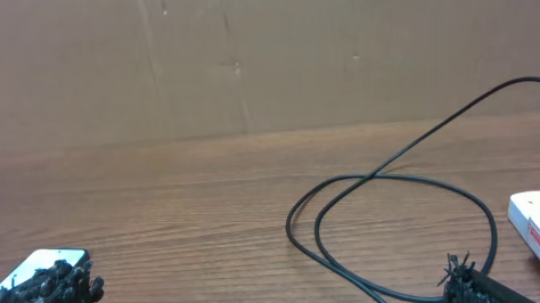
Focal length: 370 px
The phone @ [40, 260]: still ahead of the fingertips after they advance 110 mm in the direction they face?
yes

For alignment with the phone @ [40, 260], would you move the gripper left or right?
left

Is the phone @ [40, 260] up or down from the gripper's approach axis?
down

